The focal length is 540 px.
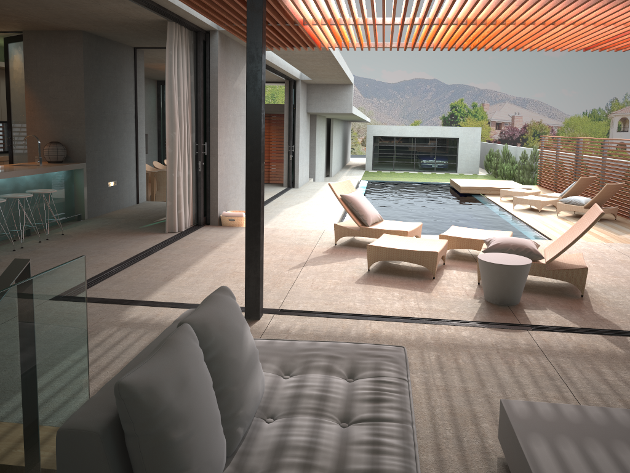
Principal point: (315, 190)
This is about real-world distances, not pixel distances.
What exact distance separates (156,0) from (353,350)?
5.03 m

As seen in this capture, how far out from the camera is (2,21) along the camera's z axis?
7.78m

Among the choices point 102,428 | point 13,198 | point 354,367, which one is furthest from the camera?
point 13,198

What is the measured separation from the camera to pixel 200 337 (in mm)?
1877

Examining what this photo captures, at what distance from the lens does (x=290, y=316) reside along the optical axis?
443cm

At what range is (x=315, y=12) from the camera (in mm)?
6115

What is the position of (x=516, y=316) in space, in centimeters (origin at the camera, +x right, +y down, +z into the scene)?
(170, 106, 459)

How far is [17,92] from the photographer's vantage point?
912cm

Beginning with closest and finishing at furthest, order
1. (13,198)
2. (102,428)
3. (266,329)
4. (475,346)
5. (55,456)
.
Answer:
(102,428) → (55,456) → (475,346) → (266,329) → (13,198)

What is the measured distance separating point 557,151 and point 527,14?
40.2ft

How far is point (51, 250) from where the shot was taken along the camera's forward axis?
6.51 meters

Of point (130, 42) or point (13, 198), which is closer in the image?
point (13, 198)

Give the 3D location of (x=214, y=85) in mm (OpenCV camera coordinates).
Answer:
(-1526, -1599, 8248)

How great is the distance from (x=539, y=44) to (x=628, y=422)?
648 centimetres

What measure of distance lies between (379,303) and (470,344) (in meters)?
1.09

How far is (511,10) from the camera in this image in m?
5.67

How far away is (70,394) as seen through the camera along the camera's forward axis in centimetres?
220

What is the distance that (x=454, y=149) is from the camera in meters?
32.8

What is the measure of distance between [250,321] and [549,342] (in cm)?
226

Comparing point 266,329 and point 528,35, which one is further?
point 528,35

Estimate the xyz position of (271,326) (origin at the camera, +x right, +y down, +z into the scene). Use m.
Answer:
(-0.33, 1.05, 4.19)

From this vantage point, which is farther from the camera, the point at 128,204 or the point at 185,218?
the point at 128,204

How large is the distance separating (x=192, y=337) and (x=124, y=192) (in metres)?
8.79
